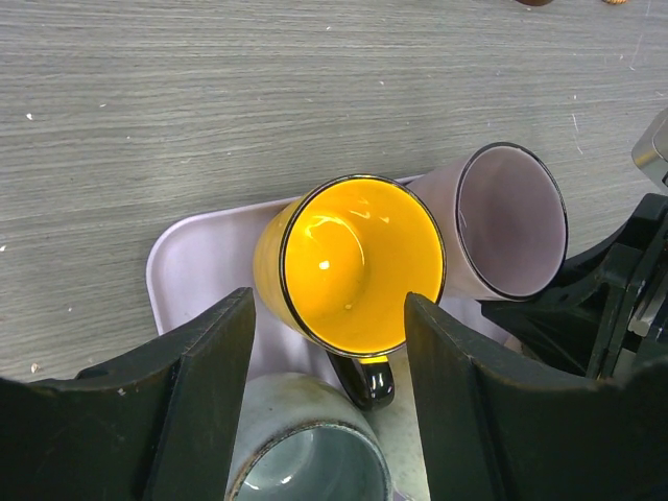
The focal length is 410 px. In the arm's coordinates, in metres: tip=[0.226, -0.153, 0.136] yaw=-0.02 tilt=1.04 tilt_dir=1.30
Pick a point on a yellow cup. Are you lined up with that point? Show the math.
Yellow cup: pixel (341, 256)
Where the gripper would land, going straight down: (297, 297)
Offset right in the picture ~ 0.054 m
Offset up in the picture ~ 0.027 m
Picture right, in the arm's axes = (cos(yaw), sin(yaw)) = (cos(-0.02), sin(-0.02)) = (1.000, -0.020)
Picture up, in the arm's axes = (-sin(yaw), cos(yaw)) = (0.020, 1.000)
Move = offset right * picture right + offset up * picture up = 0.054 * (1.000, -0.020) + 0.027 * (0.020, 1.000) = (0.055, 0.026) m
New position = tip + move = (0.226, -0.153) + (0.055, 0.026) = (0.281, -0.127) m
Length of the move = sqrt(0.055**2 + 0.026**2) = 0.061 m
Lined up (within 0.02 m)? 0.061 >= 0.02, so no
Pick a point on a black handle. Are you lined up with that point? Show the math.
Black handle: pixel (367, 383)
Where the gripper would land, going straight down: (297, 297)
Offset right in the picture ~ 0.044 m
Offset up in the picture ~ -0.043 m
Picture right, in the arm's axes = (cos(yaw), sin(yaw)) = (cos(-0.02), sin(-0.02)) = (1.000, -0.020)
Picture up, in the arm's axes = (-sin(yaw), cos(yaw)) = (0.020, 1.000)
Move = offset right * picture right + offset up * picture up = 0.044 * (1.000, -0.020) + (-0.043) * (0.020, 1.000) = (0.043, -0.044) m
New position = tip + move = (0.226, -0.153) + (0.043, -0.044) = (0.269, -0.197) m
Length of the move = sqrt(0.043**2 + (-0.044)**2) = 0.062 m
Lined up (within 0.02 m)? 0.062 >= 0.02, so no
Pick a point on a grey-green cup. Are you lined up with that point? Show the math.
Grey-green cup: pixel (305, 446)
Where the gripper would land, going straight down: (297, 297)
Offset right in the picture ~ 0.027 m
Offset up in the picture ~ -0.087 m
Picture right, in the arm's axes = (cos(yaw), sin(yaw)) = (cos(-0.02), sin(-0.02)) = (1.000, -0.020)
Picture up, in the arm's axes = (-sin(yaw), cos(yaw)) = (0.020, 1.000)
Move = offset right * picture right + offset up * picture up = 0.027 * (1.000, -0.020) + (-0.087) * (0.020, 1.000) = (0.025, -0.088) m
New position = tip + move = (0.226, -0.153) + (0.025, -0.088) = (0.251, -0.241) m
Length of the move = sqrt(0.025**2 + (-0.088)**2) = 0.091 m
Lined up (within 0.02 m)? 0.091 >= 0.02, so no
